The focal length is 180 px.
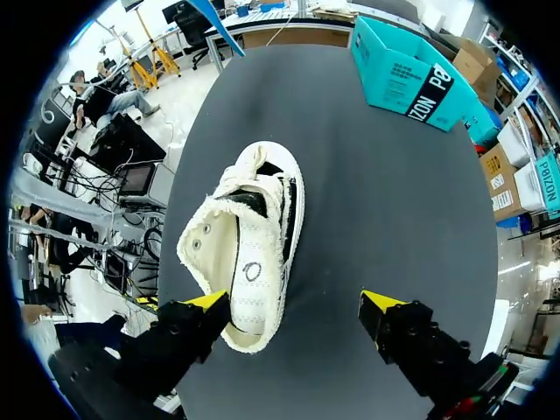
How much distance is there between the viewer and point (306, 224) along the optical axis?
0.246 metres

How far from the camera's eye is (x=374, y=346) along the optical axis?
20.4 cm

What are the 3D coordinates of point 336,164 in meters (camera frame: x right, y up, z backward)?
(0.068, 0.090, -0.267)

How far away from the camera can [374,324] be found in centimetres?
8.3

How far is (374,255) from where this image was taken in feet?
0.769

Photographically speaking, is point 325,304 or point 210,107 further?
point 210,107

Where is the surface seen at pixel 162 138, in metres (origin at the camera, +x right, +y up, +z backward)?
(-1.280, 0.831, -1.345)

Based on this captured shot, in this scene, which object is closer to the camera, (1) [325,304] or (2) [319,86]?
(1) [325,304]

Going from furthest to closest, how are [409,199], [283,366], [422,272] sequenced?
1. [409,199]
2. [422,272]
3. [283,366]

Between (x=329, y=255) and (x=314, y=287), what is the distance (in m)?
0.046

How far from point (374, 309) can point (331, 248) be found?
0.151m

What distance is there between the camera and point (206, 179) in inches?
10.46

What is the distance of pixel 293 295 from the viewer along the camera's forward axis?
225mm

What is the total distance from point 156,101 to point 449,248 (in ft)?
9.749

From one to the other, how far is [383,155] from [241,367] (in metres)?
0.405

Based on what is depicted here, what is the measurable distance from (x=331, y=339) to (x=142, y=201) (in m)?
1.175

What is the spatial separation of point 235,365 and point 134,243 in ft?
3.702

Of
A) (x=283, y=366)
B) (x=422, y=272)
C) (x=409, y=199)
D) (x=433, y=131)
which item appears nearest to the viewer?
(x=283, y=366)

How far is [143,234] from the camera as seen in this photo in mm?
884

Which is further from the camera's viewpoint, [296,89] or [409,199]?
[296,89]

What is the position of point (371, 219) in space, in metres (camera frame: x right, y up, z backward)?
(0.113, 0.005, -0.246)

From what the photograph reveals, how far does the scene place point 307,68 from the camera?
336mm

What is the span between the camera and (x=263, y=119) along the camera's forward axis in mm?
291
